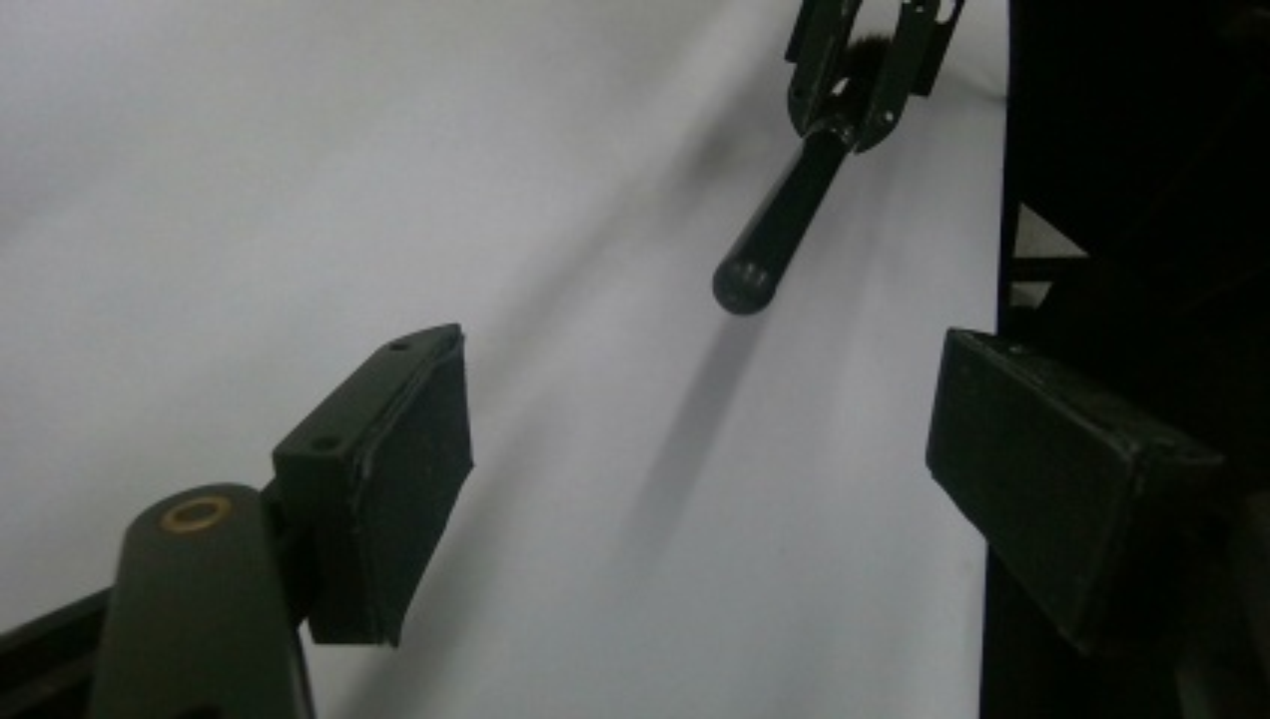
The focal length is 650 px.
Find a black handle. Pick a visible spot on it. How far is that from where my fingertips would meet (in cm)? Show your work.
Where the fingertips would meet: at (690, 403), depth ≈ 11.4 cm
Black handle: at (747, 277), depth ≈ 11.8 cm
Forward = object depth − fingertip depth = 11.8 − 11.4 = 0.4 cm
Right of the fingertips ≈ 1.1 cm
Down from the fingertips ≈ -2.3 cm
Total distance = √(forward² + right² + down²) = √(0.4² + 1.1² + (-2.3)²) = 2.6 cm
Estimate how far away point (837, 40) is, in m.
0.167
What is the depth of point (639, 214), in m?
0.213
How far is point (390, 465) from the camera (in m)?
0.072
